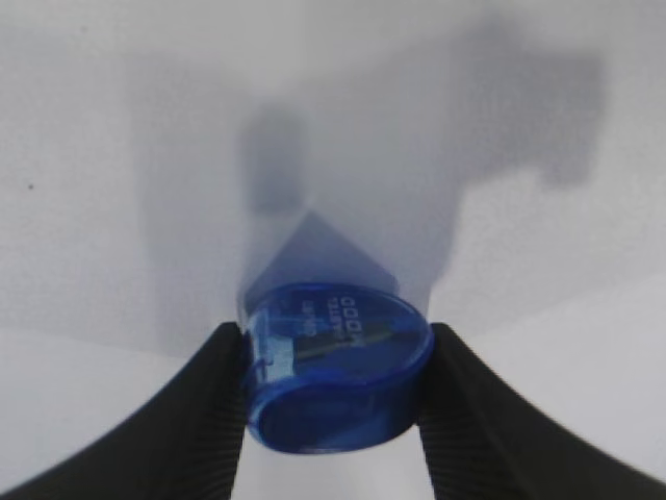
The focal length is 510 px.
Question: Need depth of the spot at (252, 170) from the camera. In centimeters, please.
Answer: Roughly 10.9 centimeters.

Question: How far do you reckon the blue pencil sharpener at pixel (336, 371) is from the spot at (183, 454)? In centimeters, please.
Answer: Roughly 3.3 centimeters.

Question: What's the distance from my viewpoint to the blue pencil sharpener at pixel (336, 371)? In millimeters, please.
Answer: Roughly 96 millimeters.

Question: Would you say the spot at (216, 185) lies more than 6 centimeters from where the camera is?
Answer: Yes.

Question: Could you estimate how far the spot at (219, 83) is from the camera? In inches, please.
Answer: Roughly 4.0 inches.

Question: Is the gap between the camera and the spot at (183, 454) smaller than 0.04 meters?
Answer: No.

